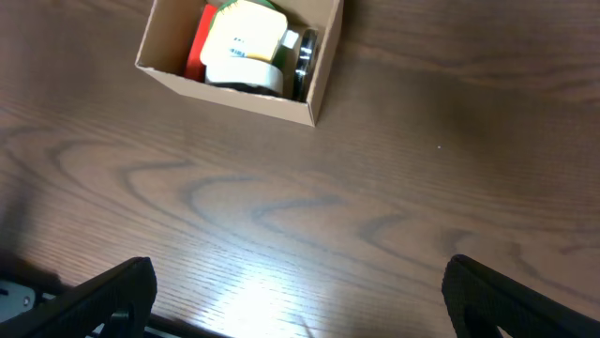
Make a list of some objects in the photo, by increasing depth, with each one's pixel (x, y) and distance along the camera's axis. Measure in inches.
1. white tape roll: [252, 72]; 11.6 in
2. cardboard box: [172, 24]; 13.7 in

